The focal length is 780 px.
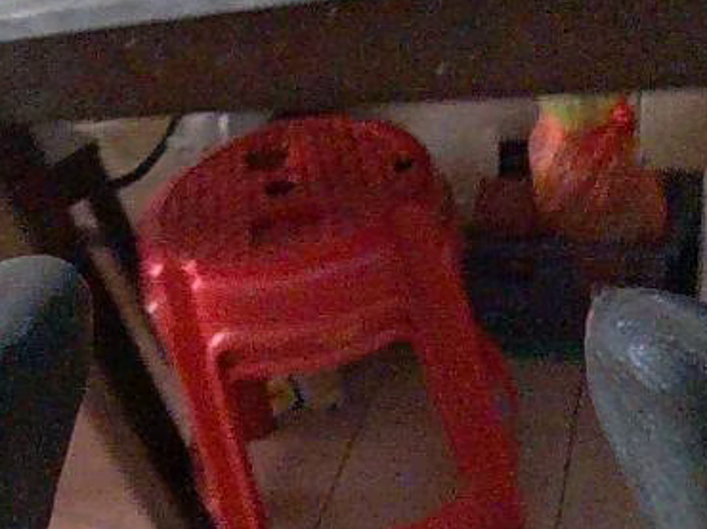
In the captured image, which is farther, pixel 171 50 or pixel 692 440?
pixel 171 50

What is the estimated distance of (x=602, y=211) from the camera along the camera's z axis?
1.007 meters

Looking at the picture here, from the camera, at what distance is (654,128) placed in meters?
0.909

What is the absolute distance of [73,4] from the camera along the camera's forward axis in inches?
18.01

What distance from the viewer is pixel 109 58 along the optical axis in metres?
0.509

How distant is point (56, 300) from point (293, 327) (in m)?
0.584

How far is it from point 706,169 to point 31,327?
95.2cm

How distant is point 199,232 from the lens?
2.352ft

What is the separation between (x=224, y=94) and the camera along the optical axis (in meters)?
0.502

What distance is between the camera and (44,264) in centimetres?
9.2

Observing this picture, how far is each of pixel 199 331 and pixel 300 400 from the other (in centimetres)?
45.2

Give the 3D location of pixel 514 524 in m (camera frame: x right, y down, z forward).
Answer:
(0.179, 0.291, 0.885)

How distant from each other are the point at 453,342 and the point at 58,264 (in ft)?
2.138

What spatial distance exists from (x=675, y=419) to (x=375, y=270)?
577 mm

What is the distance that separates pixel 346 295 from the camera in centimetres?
66.3

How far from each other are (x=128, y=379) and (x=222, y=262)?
0.789 feet

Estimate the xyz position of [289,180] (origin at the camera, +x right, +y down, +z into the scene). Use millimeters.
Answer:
(-64, -83, 760)

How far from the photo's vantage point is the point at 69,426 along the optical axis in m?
0.092

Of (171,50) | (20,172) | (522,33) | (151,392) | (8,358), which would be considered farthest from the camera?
(151,392)

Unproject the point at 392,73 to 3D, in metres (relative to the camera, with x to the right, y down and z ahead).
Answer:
(0.022, -0.110, 0.447)

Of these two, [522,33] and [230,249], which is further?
[230,249]

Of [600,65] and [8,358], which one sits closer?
[8,358]

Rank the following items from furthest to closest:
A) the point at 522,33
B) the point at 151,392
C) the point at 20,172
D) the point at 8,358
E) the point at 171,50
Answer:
the point at 151,392
the point at 20,172
the point at 171,50
the point at 522,33
the point at 8,358
